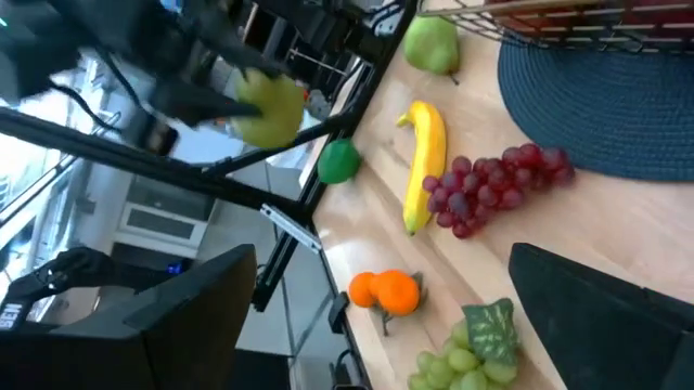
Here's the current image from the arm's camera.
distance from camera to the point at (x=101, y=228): 5.156 metres.
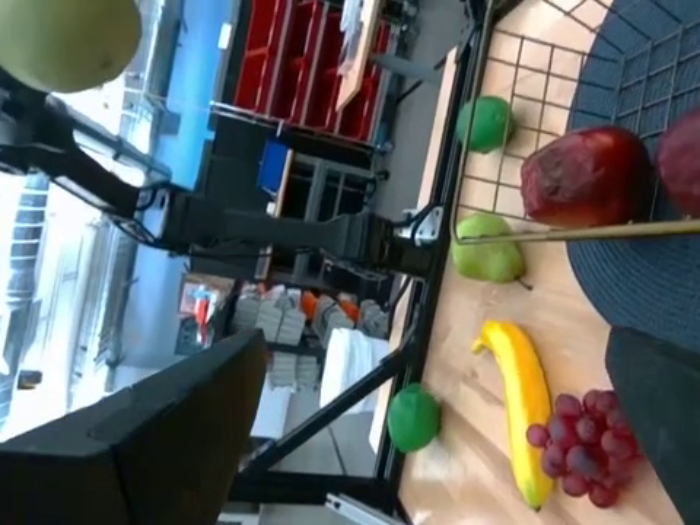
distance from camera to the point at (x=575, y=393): 0.376 metres.
